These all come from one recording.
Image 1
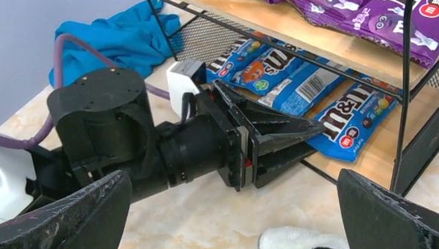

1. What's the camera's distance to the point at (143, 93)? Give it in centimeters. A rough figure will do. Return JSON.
{"value_cm": 26}
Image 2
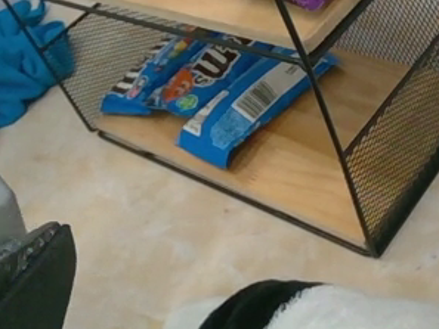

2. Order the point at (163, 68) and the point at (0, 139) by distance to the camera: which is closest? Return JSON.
{"value": "point at (163, 68)"}
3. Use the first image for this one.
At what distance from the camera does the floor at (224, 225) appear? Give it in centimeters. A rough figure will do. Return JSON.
{"value_cm": 35}
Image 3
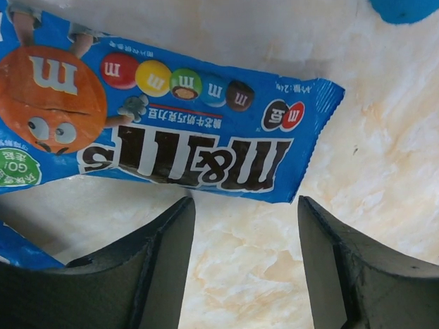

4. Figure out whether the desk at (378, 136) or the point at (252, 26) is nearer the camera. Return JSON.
{"value": "point at (252, 26)"}
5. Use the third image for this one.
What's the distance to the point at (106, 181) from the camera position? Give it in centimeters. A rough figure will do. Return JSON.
{"value_cm": 13}
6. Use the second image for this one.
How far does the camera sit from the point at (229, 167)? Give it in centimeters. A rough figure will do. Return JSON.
{"value_cm": 47}
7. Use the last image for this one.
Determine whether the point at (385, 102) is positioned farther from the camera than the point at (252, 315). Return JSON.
{"value": false}
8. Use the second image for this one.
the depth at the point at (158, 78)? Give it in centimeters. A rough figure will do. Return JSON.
{"value_cm": 54}
